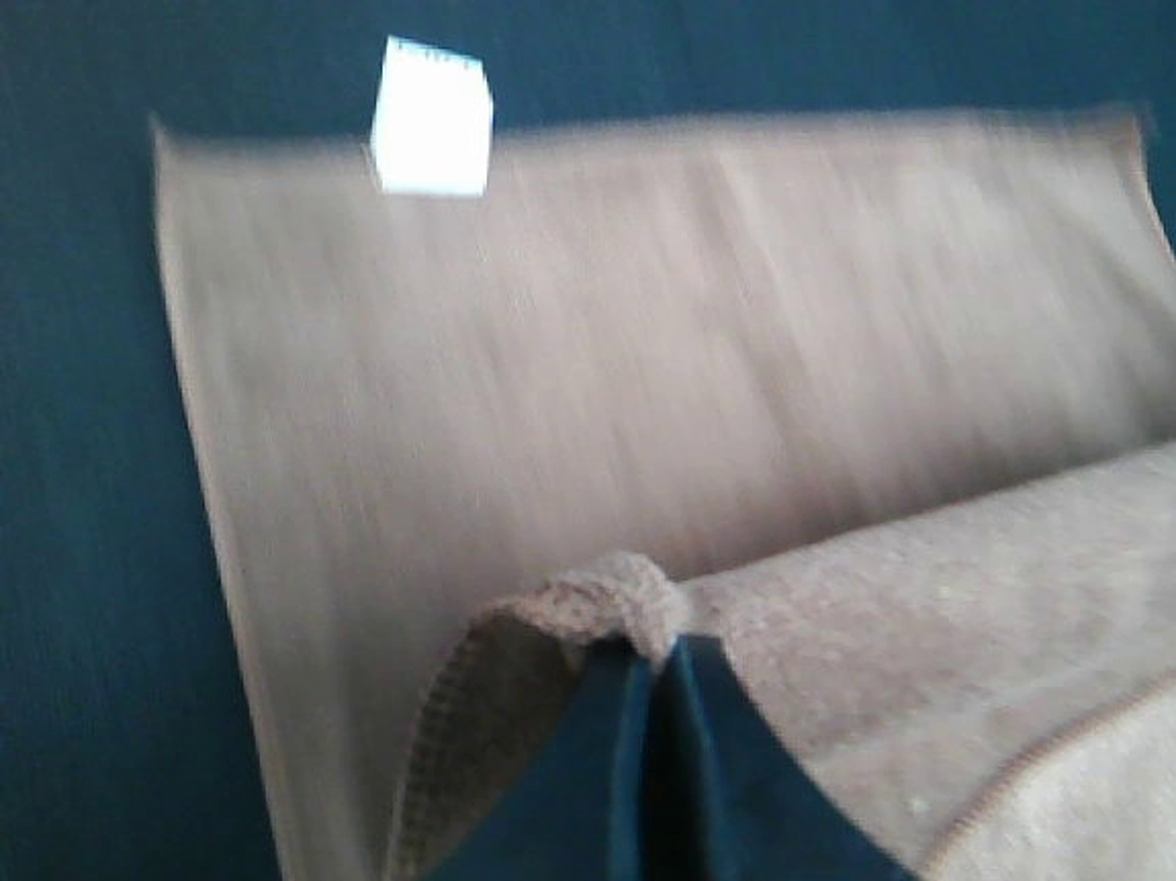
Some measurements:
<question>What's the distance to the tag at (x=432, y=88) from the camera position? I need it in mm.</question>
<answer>It's roughly 283 millimetres from the lens.</answer>
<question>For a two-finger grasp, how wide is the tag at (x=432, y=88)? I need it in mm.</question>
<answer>Probably around 32 millimetres.</answer>
